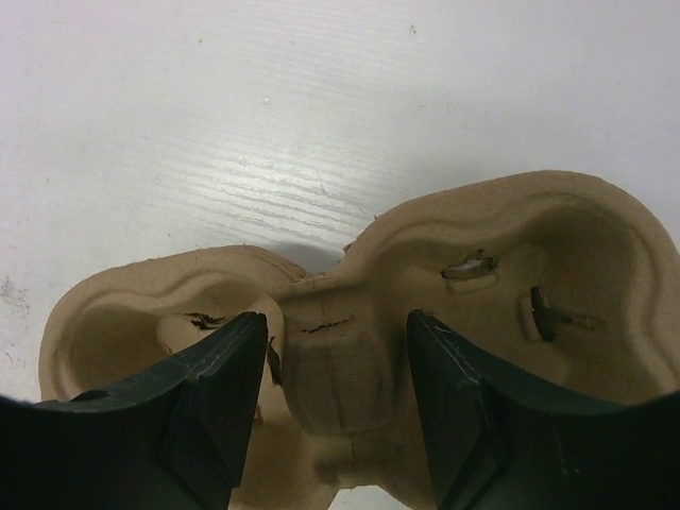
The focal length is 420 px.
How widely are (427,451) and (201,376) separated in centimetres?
7.0

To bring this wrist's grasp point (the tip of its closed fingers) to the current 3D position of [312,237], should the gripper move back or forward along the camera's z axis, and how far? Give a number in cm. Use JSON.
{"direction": "forward", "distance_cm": 4.8}

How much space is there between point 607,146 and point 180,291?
7.15 inches

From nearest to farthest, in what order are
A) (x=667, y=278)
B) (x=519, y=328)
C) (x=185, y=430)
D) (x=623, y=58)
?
1. (x=185, y=430)
2. (x=667, y=278)
3. (x=519, y=328)
4. (x=623, y=58)

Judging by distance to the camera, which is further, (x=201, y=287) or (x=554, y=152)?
(x=554, y=152)

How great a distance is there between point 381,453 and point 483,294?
0.066 metres

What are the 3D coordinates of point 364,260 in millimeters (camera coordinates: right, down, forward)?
(8, 2, 122)

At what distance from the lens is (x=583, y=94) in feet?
0.582

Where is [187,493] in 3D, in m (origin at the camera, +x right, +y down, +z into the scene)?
(-0.028, 0.044, 0.076)

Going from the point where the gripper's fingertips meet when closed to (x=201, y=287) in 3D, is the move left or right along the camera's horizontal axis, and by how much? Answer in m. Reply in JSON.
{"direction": "left", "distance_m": 0.041}

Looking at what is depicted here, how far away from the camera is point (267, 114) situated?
0.196m

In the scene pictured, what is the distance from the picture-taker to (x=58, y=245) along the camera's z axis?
0.215 m

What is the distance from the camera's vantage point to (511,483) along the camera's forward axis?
0.206 feet

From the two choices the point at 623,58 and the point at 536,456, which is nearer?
the point at 536,456

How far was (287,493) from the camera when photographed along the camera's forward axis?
13.4 centimetres

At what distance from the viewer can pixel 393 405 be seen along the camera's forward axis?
0.413 ft

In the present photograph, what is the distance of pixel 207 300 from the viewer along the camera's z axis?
0.139 meters

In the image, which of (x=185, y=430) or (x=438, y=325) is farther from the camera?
(x=438, y=325)

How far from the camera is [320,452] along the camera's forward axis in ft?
0.420

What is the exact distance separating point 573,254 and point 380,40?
12.3 cm

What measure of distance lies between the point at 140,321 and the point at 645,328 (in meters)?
0.165

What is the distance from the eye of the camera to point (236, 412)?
11.1 cm

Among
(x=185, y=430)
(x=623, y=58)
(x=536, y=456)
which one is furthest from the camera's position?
(x=623, y=58)

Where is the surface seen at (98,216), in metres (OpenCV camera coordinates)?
(-0.122, -0.019, 0.211)

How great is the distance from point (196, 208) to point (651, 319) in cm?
18.6

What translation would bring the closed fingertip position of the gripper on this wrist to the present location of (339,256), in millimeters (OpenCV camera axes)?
(4, -17, 47)

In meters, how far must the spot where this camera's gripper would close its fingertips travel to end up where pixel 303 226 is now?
0.059
